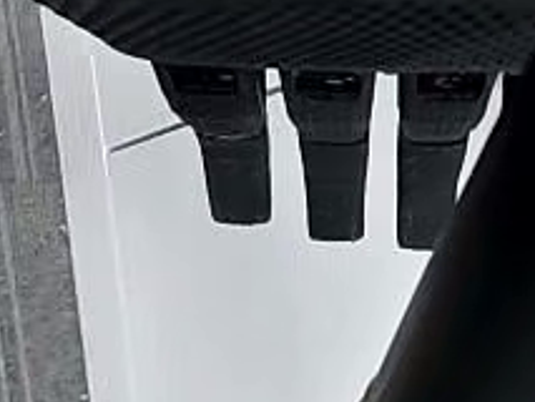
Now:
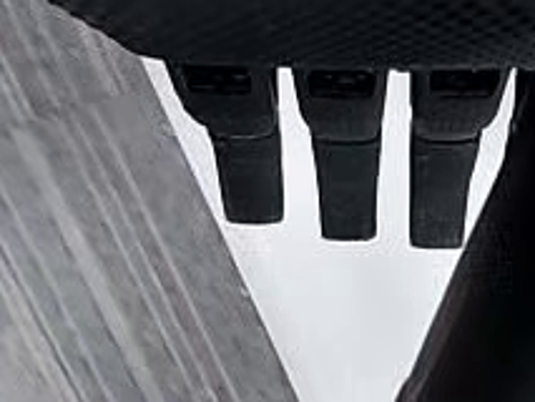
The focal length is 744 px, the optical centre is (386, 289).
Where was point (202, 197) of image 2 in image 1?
[74, 295]
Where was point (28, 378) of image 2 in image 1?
out of view
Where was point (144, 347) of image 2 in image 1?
out of view
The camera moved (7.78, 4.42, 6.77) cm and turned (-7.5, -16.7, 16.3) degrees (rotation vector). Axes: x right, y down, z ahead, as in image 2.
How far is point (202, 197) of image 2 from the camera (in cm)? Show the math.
Match in image 1: (74, 295)
Lens distortion: small
Corrected for the turn = (74, 295) rotated by (7.5, 16.7, -16.3) degrees = (304, 253)
Disparity in x = 304 − 202 = 102 px
Pixels from centre = 304 − 386 = -82 px
Depth = (focal length × move right − pixels from centre × move ahead) ÷ disparity = (744 × 7.78 − (-82) × 6.77) ÷ 102 = (5788.32 − (-555.14)) ÷ 102 = 6343.46 ÷ 102 = 62.2 cm
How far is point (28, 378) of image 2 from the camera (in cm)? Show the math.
Match in image 1: out of view, so can't triangulate
Depth ≈ 55.4 cm
